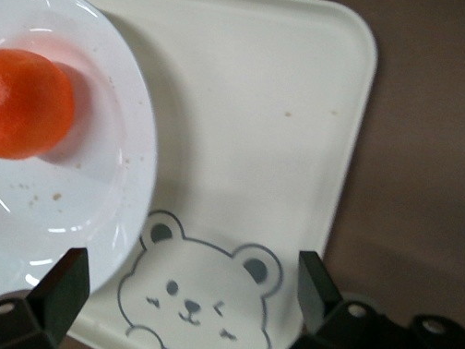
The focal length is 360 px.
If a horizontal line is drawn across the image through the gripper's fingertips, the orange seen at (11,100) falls above it.
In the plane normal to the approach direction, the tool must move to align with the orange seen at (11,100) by 113 millimetres left and 71 millimetres up.
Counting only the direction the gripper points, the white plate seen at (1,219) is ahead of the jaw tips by 131 millimetres.
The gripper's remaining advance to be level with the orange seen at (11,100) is 58 millimetres.
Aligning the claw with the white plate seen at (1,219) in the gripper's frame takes 171 millimetres left and 31 millimetres down.
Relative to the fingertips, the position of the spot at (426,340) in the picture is lower.
